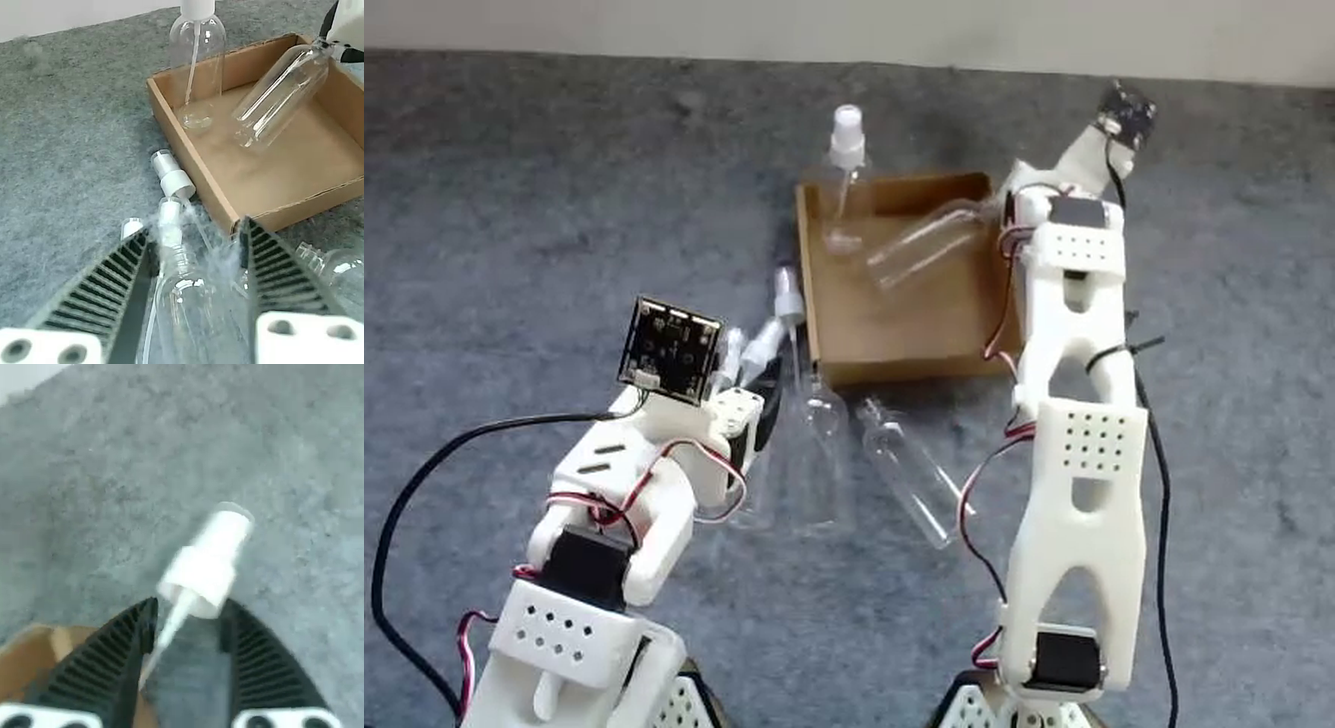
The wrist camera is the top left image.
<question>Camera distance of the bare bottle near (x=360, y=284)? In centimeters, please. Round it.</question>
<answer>22</answer>
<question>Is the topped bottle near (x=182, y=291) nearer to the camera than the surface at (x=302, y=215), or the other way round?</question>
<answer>topped bottle near (x=182, y=291)</answer>
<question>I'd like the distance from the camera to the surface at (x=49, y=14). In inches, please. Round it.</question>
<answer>15</answer>
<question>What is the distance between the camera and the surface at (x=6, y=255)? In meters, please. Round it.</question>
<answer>0.24</answer>
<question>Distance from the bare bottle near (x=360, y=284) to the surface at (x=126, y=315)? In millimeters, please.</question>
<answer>188</answer>
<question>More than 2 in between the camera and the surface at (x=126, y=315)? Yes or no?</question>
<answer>yes</answer>
